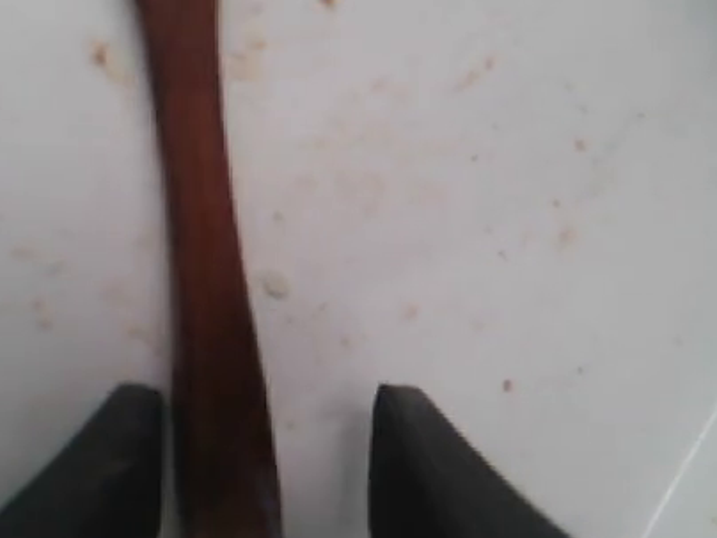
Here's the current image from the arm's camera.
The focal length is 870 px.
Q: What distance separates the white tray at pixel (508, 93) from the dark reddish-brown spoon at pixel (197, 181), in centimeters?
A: 5.1 centimeters
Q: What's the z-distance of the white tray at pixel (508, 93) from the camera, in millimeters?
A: 132 millimeters
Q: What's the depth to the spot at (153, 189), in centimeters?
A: 11.1 centimeters
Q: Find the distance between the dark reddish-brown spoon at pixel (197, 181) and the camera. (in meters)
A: 0.109 meters
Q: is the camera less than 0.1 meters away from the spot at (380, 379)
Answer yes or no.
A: No
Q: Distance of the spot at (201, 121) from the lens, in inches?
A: 4.2 inches
